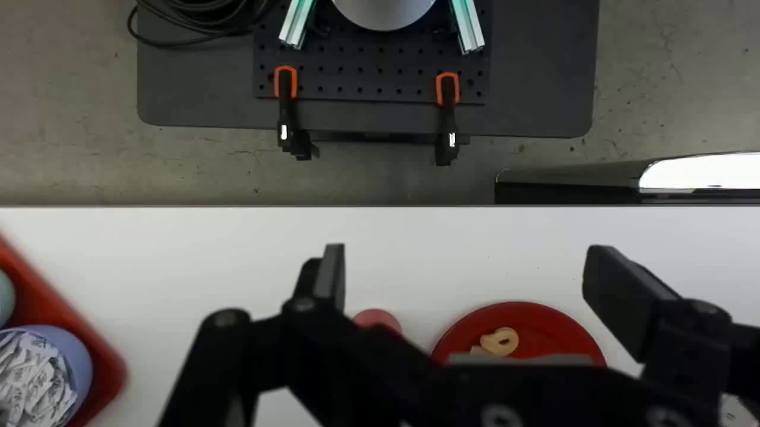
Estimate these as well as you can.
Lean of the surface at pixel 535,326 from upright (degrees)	71°
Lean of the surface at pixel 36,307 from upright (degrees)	88°
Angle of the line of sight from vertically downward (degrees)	6°
